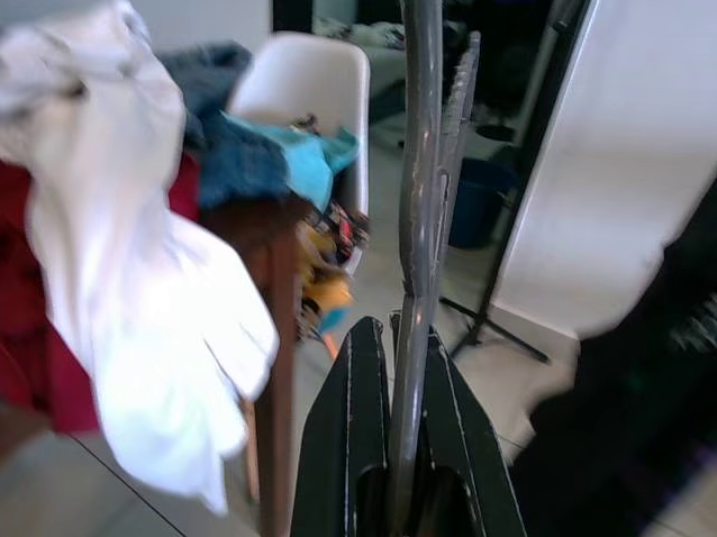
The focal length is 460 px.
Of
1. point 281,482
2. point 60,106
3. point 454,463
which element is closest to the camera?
point 454,463

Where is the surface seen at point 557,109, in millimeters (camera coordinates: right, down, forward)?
(459, -366, 1044)

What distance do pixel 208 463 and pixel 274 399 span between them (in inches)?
11.16

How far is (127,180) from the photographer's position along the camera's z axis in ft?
0.991

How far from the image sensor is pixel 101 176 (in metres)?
0.286

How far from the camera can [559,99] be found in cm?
103.4

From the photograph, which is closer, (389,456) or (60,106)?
(389,456)

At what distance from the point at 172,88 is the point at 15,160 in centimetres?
13.2

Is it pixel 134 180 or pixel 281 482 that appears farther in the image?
pixel 281 482

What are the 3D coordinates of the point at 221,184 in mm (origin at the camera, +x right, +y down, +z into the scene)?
(-128, -79, 431)

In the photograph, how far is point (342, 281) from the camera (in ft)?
2.700

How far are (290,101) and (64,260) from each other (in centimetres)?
72.4

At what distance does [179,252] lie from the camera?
1.069 ft

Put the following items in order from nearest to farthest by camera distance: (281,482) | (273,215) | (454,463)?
(454,463) → (273,215) → (281,482)

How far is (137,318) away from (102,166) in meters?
0.099

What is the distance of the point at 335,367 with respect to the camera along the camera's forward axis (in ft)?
0.282

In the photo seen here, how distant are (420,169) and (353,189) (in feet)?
2.652

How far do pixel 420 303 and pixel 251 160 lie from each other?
16.24 inches

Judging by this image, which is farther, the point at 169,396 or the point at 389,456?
the point at 169,396

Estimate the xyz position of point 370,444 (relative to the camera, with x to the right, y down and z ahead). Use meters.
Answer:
(0.002, 0.027, 0.070)

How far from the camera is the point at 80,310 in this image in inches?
10.38

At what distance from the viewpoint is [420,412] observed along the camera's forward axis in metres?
0.073

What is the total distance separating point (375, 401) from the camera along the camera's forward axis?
7.7 cm
